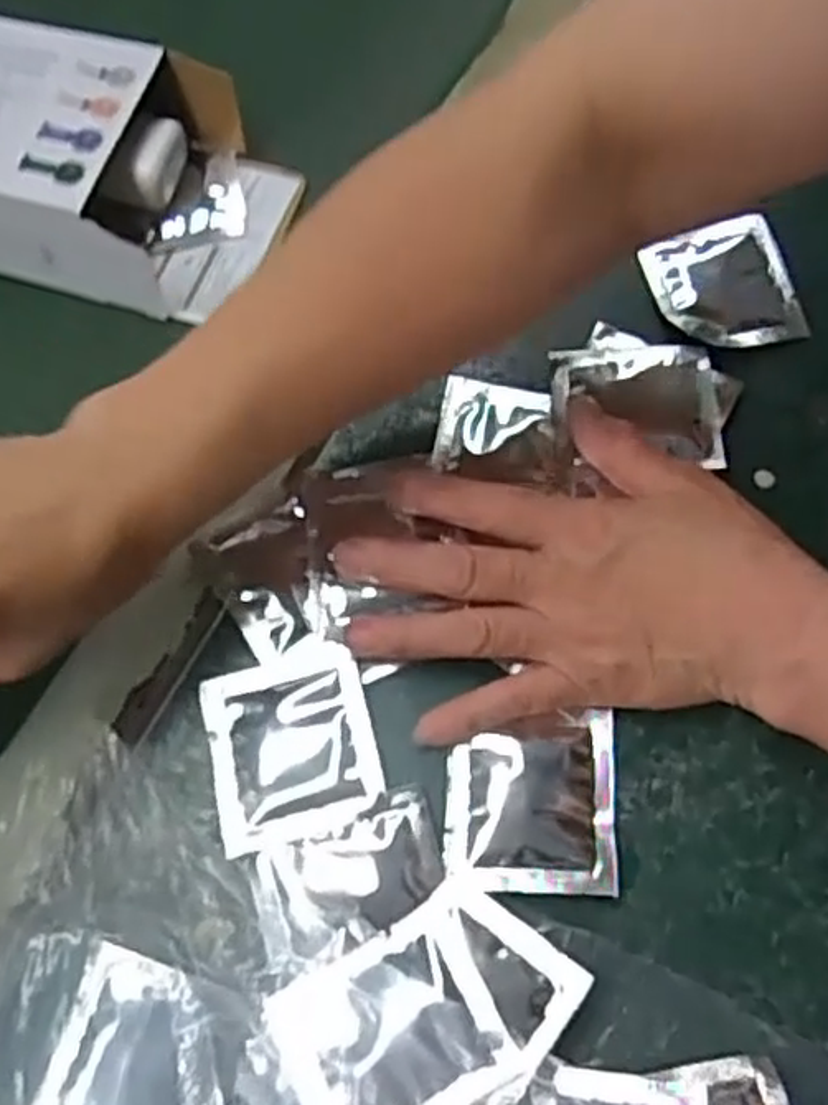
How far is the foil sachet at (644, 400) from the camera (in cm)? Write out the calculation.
Opposite edges: (551, 410), (724, 412)
Actual size ≈ 7.6 cm
Size in pixels = √((724 − 551)² + (412 − 410)²) = 173 px
Focal length ≈ 1020 px
Depth = focal length × actual size ÷ size in pixels = 1020 × 7.6 ÷ 173 = 44.8 cm
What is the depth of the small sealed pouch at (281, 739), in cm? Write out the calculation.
Opposite edges: (270, 663), (311, 839)
Actual size ≈ 7.1 cm
Size in pixels = √((311 − 270)² + (839 − 663)²) = 181 px
Depth = focal length × actual size ÷ size in pixels = 1020 × 7.1 ÷ 181 = 40.0 cm
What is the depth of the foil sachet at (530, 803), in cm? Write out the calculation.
Opposite edges: (588, 710), (587, 897)
Actual size ≈ 7.1 cm
Size in pixels = √((588 − 587)² + (897 − 710)²) = 187 px
Depth = focal length × actual size ÷ size in pixels = 1020 × 7.1 ÷ 187 = 38.7 cm
